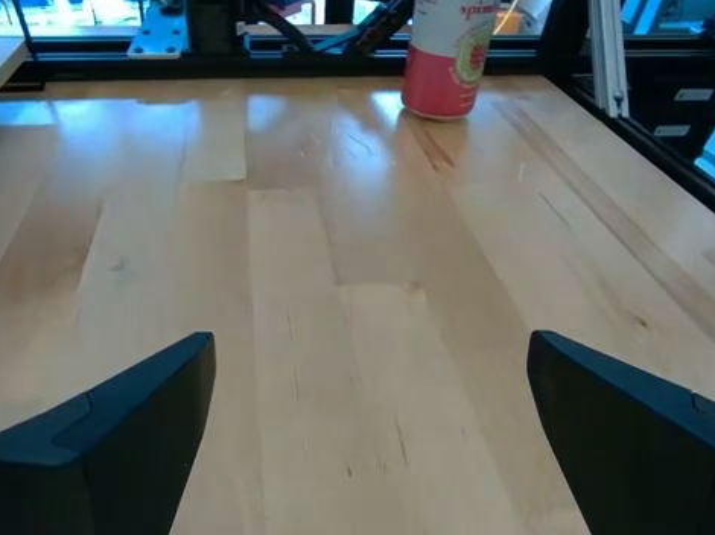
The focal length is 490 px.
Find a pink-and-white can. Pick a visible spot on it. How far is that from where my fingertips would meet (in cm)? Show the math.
Where the fingertips would meet: at (363, 353), depth ≈ 11.0 cm
Pink-and-white can: at (449, 56), depth ≈ 38.8 cm
Ahead = object depth - fingertip depth = 38.8 - 11.0 = 27.8 cm
Right of the fingertips ≈ 9.4 cm
Down from the fingertips ≈ -18.5 cm
Straight-line distance = sqrt(ahead^2 + right^2 + down^2) = sqrt(27.8^2 + 9.4^2 + (-18.5)^2) = 34.7 cm
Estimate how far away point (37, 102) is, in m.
0.427
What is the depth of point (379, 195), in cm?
34.2
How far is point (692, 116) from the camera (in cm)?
57.7
